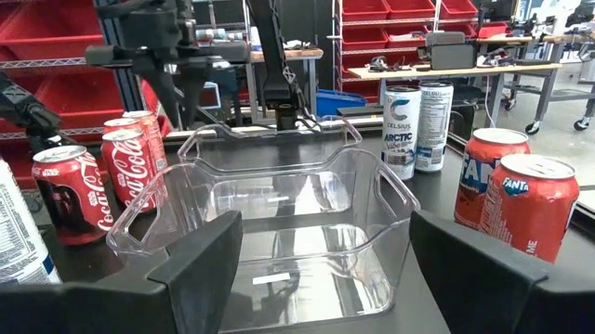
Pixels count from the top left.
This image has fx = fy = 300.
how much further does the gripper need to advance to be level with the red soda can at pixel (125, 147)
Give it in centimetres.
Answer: 31.2 centimetres.
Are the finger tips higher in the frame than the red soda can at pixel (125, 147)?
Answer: No.
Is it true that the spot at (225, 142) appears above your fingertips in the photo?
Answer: Yes.
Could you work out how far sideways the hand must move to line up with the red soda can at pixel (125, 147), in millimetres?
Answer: Left by 258 millimetres.
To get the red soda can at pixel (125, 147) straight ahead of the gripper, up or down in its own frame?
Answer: Down.
